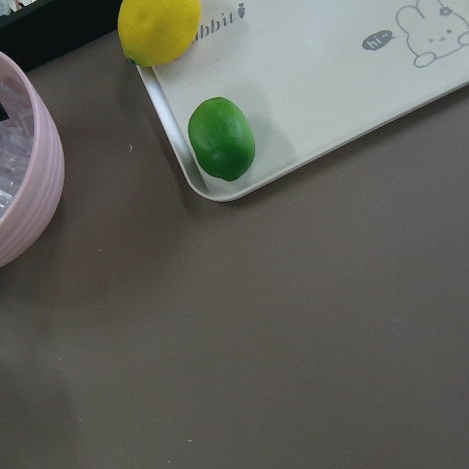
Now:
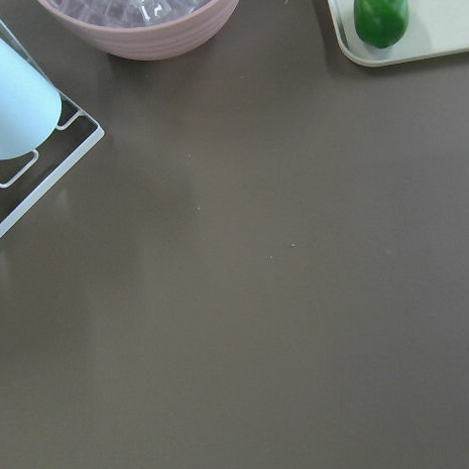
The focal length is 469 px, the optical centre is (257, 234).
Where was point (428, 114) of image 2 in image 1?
[308, 235]
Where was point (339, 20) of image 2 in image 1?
[189, 158]
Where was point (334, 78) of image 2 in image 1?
[197, 222]
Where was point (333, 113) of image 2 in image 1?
[204, 264]
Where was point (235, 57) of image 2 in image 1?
[89, 229]
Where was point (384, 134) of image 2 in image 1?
[265, 273]
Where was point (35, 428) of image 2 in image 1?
out of view
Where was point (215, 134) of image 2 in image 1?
[83, 325]
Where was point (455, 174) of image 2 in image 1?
[355, 301]
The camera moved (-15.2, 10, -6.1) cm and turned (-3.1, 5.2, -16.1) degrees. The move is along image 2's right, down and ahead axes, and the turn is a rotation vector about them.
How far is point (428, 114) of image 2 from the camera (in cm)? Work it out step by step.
In image 1: (308, 235)
Lens distortion: small
Corrected for the turn = (308, 235) rotated by (3.1, -5.2, 16.1) degrees = (267, 218)
Disparity in x = 267 - 428 = -161 px
Pixels from centre = 267 - 257 = 10 px
Depth = (focal length * move right - pixels from centre * move ahead) / disparity = (469 * (-15.2) - 10 * (-6.1)) / (-161) = (-7128.8 - (-61)) / (-161) = -7067.8 / (-161) = 43.9 cm
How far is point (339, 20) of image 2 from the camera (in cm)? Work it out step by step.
In image 1: (189, 158)
Lens distortion: small
Corrected for the turn = (189, 158) rotated by (3.1, -5.2, 16.1) degrees = (173, 108)
Disparity in x = 173 - 339 = -166 px
Pixels from centre = 173 - 257 = -84 px
Depth = (focal length * move right - pixels from centre * move ahead) / disparity = (469 * (-15.2) - (-84) * (-6.1)) / (-166) = (-7128.8 - 512.4) / (-166) = -7641.2 / (-166) = 46.0 cm
